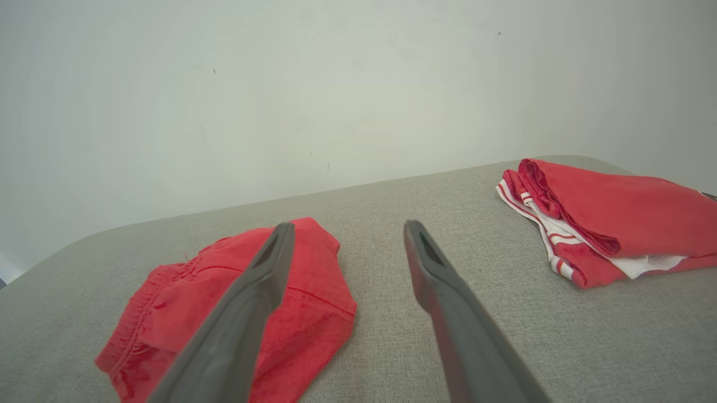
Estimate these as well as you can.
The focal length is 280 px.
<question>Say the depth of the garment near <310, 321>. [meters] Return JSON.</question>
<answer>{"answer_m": 0.19}</answer>
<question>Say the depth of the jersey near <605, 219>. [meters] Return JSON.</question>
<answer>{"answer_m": 0.24}</answer>
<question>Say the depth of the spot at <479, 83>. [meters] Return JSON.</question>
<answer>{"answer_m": 0.55}</answer>
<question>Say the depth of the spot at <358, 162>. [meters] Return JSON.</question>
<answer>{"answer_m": 0.63}</answer>
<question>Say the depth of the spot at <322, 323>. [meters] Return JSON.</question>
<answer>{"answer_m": 0.20}</answer>
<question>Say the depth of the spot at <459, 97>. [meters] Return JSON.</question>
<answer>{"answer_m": 0.56}</answer>
